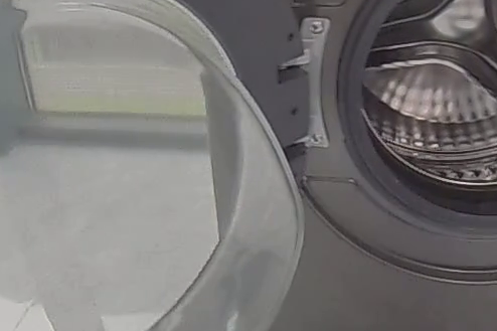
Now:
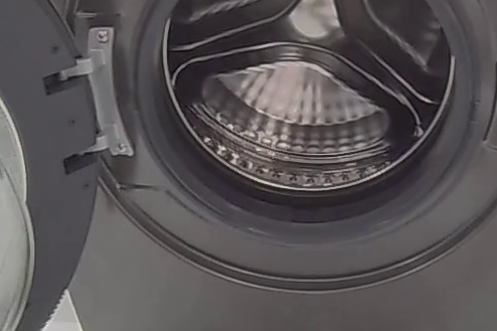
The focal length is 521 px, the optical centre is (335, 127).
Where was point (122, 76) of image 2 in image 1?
[327, 68]
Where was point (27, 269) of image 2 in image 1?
[289, 261]
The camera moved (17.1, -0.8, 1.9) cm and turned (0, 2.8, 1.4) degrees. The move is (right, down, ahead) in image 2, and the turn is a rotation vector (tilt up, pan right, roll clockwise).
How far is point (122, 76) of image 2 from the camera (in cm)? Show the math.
In image 1: (327, 68)
Lens distortion: too large to triangulate
Depth ≈ 46.8 cm
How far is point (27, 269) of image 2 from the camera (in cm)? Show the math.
In image 1: (289, 261)
Lens distortion: too large to triangulate
Depth ≈ 33.0 cm
